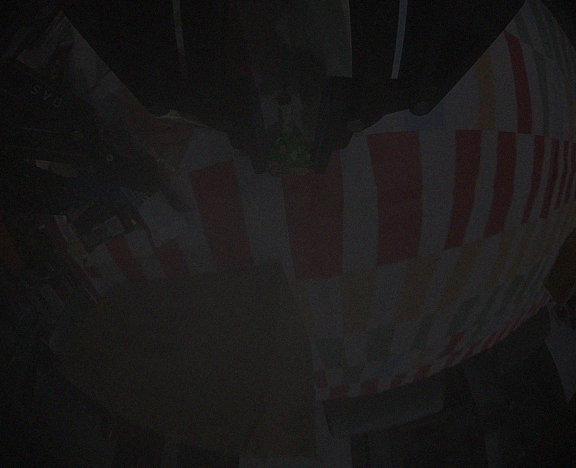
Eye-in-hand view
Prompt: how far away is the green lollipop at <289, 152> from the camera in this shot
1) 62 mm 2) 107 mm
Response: 2

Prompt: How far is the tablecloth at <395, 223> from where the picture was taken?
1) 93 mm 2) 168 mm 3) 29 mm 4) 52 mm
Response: 2

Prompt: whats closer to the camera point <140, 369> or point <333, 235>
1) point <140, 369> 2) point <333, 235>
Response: 1

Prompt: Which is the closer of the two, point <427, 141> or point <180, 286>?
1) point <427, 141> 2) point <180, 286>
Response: 1

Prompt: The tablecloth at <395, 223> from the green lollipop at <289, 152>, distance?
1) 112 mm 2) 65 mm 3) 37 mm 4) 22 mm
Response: 1

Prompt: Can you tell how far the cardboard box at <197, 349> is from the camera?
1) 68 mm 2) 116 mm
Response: 2

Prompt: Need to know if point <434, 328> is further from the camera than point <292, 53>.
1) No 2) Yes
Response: 2

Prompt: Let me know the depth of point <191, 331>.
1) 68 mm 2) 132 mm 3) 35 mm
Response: 2

